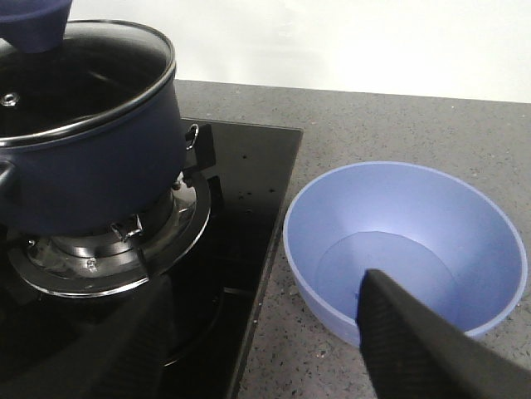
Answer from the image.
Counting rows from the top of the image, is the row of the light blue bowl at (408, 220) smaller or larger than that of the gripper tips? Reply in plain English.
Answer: The row number is smaller for the light blue bowl at (408, 220).
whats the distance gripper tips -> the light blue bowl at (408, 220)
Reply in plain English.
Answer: Approximately 9.7 inches.
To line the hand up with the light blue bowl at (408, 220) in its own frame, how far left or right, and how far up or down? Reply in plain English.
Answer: Shift 4.6 inches right and 2.7 inches down.
